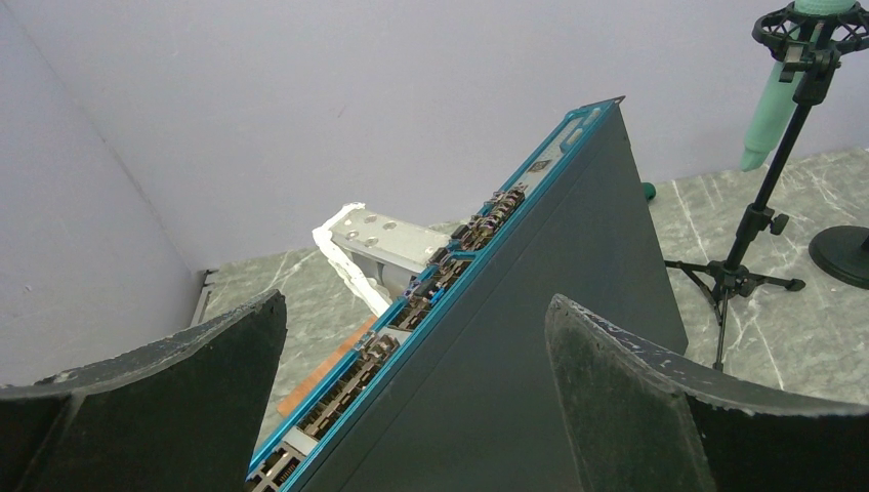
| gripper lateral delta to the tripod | 12.4 inches to the right |
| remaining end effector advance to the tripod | 10.9 inches |
